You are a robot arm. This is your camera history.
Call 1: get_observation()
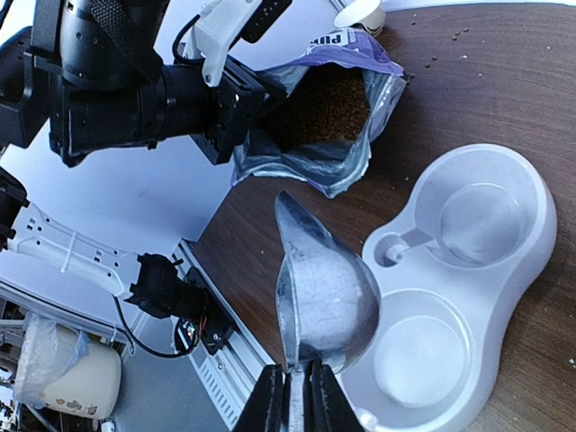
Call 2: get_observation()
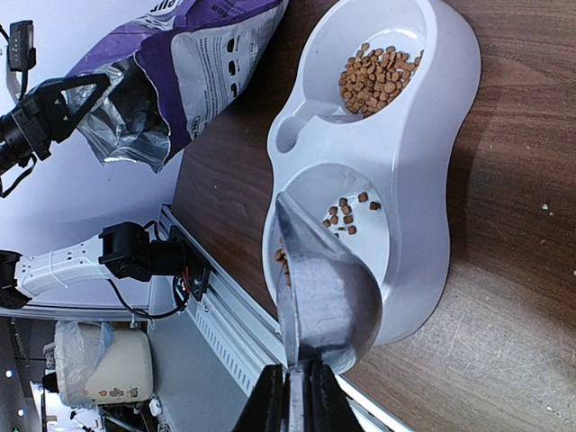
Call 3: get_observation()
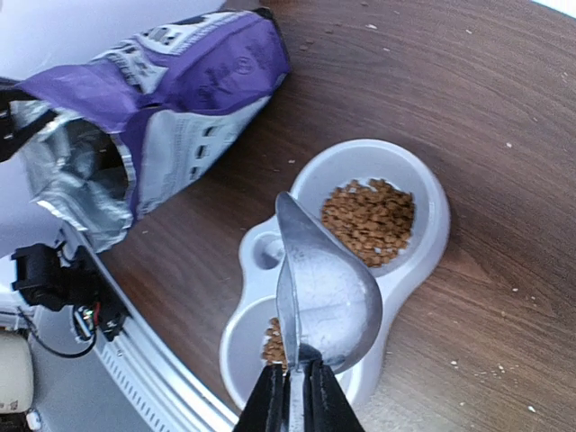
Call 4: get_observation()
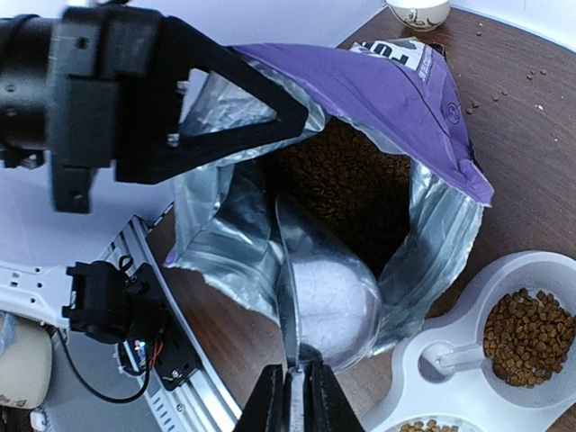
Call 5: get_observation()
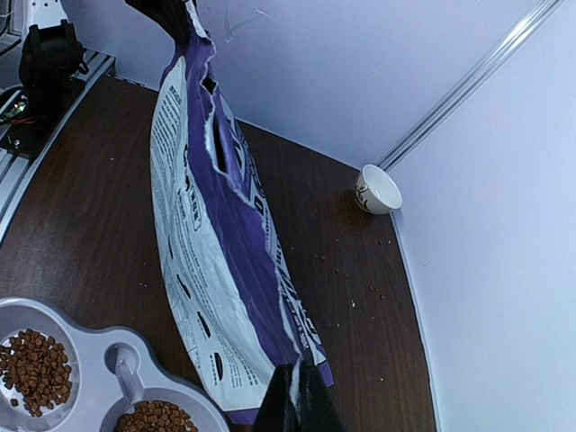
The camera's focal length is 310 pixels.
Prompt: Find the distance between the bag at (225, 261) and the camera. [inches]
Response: 4.8 inches.

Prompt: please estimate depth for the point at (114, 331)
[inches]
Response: 9.6 inches.

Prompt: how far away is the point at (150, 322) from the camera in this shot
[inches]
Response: 12.3 inches.

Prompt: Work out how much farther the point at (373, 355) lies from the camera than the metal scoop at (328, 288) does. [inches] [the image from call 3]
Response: 5.5 inches.

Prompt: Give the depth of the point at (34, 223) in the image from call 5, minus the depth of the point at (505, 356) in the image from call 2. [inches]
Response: 5.4 inches.

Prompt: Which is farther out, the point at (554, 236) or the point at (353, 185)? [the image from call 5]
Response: The point at (353, 185).

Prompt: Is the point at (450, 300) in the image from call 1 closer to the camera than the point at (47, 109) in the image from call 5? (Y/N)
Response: Y.

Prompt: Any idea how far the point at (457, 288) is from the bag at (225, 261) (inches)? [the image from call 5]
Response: 22.1 inches.

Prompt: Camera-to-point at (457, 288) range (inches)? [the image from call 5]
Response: 21.1 inches.

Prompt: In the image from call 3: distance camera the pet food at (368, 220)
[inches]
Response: 11.3 inches.

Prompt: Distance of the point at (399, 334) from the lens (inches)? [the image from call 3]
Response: 10.4 inches.

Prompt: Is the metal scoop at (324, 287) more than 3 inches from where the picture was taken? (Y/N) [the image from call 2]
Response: Y.

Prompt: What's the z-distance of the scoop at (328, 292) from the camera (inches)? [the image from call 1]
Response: 3.7 inches.

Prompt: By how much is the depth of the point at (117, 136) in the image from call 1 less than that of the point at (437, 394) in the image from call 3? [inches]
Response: 2.6 inches.

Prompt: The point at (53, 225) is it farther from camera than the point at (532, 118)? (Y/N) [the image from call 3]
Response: Y.

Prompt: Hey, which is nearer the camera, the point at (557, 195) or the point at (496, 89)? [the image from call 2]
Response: The point at (557, 195).

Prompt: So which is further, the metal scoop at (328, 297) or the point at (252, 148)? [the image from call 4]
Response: The point at (252, 148).

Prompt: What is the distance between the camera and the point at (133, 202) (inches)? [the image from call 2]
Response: 25.6 inches.

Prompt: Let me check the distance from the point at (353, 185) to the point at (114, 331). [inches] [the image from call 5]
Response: 22.8 inches.

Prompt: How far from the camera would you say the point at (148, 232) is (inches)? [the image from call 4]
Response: 19.7 inches.

